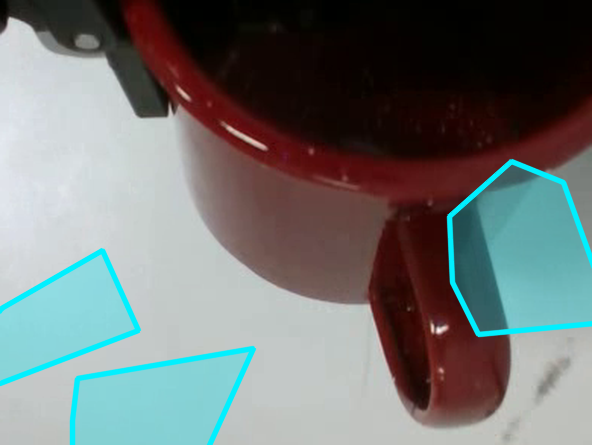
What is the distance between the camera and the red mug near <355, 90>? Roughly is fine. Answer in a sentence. The red mug near <355, 90> has a depth from the camera of 8 inches.
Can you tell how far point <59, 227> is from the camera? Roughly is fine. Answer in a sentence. The z-distance from the camera to point <59, 227> is 14 inches.
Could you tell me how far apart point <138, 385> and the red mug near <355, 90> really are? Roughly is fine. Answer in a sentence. distance from point <138, 385> to the red mug near <355, 90> is roughly 8 inches
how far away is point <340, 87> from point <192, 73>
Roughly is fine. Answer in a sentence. The vector from point <192, 73> to point <340, 87> has a length of 3 inches.
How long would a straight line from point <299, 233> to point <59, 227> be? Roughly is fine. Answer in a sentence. The Euclidean distance from point <299, 233> to point <59, 227> measures 9 inches.
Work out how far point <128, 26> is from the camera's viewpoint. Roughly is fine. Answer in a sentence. The depth at point <128, 26> is 6 inches.
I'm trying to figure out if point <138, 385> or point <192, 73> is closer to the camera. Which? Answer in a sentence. Comparing point <138, 385> with point <192, 73>, the nearer to the camera is point <192, 73>.
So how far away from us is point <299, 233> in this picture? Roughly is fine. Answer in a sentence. Point <299, 233> is at a depth of 6 inches.
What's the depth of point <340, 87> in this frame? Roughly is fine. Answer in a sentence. As far as I can tell, point <340, 87> is 8 inches from the camera.
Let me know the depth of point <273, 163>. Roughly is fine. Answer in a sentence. The camera is separated from point <273, 163> by 5 inches.
